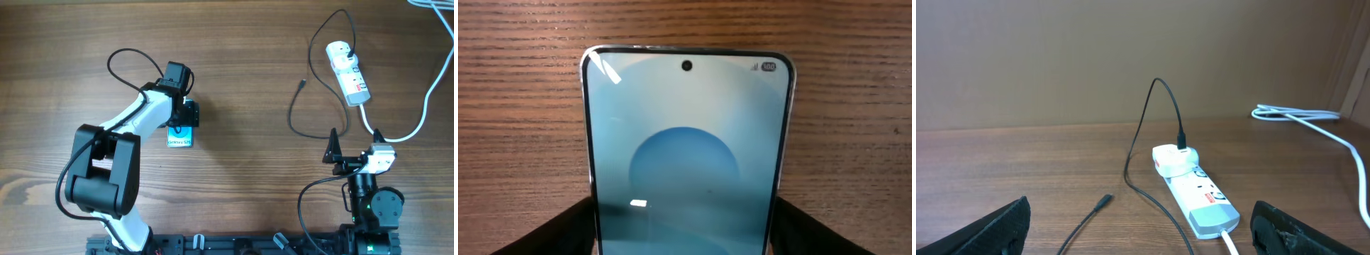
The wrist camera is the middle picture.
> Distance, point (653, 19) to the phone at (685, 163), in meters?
Roughly 0.052 m.
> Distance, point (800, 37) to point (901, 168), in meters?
Roughly 0.070 m.
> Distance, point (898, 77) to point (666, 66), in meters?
Roughly 0.086 m.
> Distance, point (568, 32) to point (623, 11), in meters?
Roughly 0.021 m.
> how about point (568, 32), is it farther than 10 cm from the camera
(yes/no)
No.
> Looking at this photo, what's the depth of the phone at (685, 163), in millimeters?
Roughly 83 mm.
